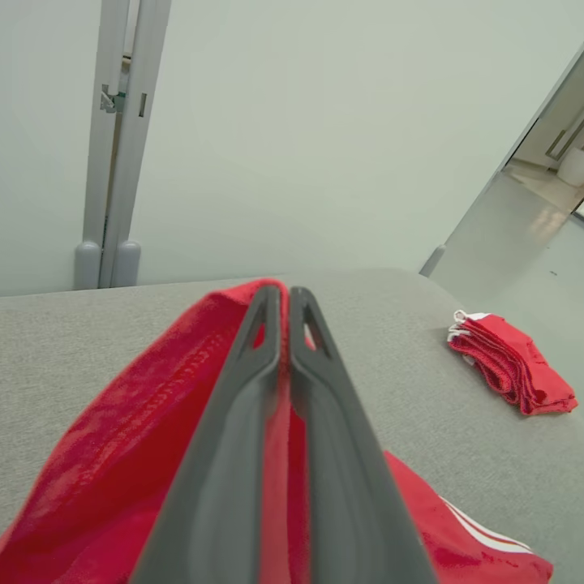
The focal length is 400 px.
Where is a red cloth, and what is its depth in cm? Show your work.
Position in the image: (504, 354)
Edge pixels: (462, 313), (558, 411)
Apparent size = √((558 − 462)² + (411 − 313)²) = 137 px
Physical size ≈ 18.0 cm
Distance from the camera = focal length × physical size / apparent size = 400 × 18.0 / 137 = 52.6 cm
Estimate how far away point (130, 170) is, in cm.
63.5
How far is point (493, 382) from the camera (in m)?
0.51
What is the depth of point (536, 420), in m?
0.51
